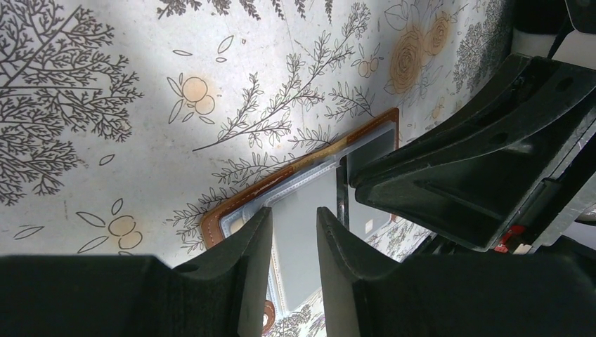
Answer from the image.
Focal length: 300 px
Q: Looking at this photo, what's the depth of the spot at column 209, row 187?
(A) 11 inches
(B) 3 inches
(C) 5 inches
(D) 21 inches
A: C
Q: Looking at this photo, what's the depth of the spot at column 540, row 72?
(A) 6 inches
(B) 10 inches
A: A
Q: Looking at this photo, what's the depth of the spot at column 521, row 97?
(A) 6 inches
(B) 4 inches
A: A
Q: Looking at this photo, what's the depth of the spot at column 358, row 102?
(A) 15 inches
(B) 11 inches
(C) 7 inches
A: C
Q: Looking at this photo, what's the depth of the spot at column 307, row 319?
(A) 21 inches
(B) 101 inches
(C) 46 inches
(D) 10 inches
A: D
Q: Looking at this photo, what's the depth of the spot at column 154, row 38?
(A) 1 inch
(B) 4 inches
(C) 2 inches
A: B
